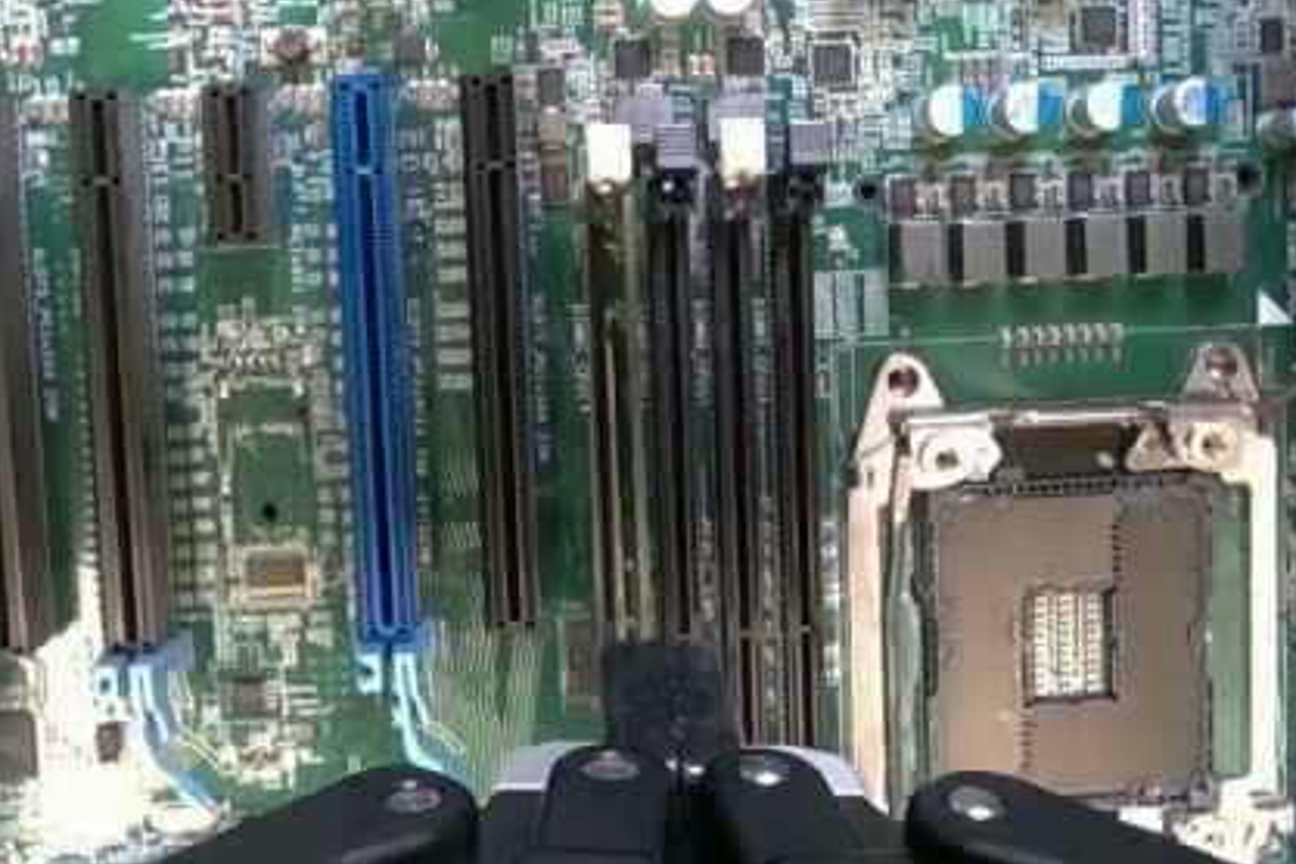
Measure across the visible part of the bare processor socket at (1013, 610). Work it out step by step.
Physical size ≈ 7.7 cm
Opposite edges: (853, 615), (1275, 603)
Apparent size = √((1275 − 853)² + (615 − 603)²) = 422 px
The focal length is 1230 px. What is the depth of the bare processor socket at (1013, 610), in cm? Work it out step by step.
Distance = focal length × physical size / apparent size = 1230 × 7.7 / 422 = 22.4 cm
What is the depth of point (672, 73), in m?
0.205
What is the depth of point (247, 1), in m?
0.202
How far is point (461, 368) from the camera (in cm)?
20.6
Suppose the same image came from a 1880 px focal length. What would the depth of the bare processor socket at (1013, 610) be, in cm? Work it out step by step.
Distance = focal length × physical size / apparent size = 1880 × 7.7 / 422 = 34.3 cm
